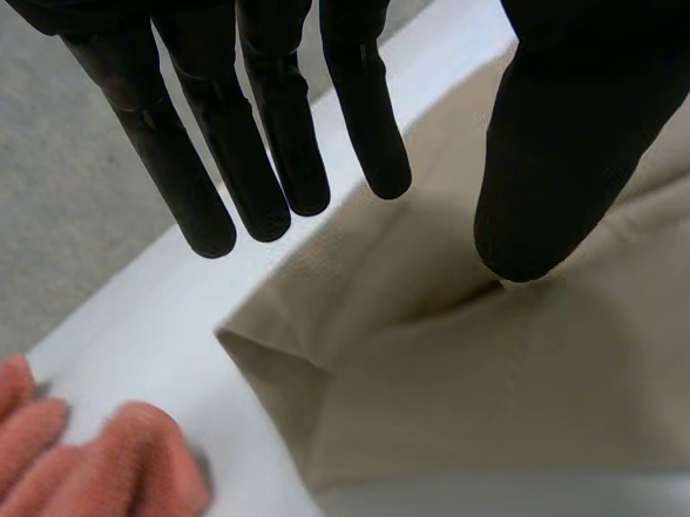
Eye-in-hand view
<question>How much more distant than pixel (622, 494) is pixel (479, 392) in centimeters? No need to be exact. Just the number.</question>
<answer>4</answer>
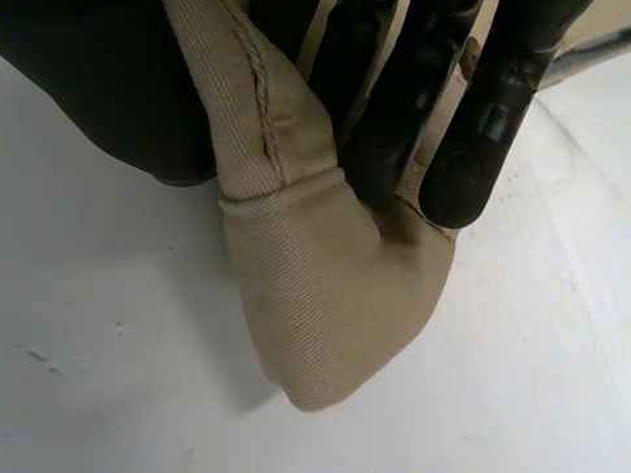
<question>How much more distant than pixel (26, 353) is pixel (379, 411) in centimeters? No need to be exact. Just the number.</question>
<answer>5</answer>
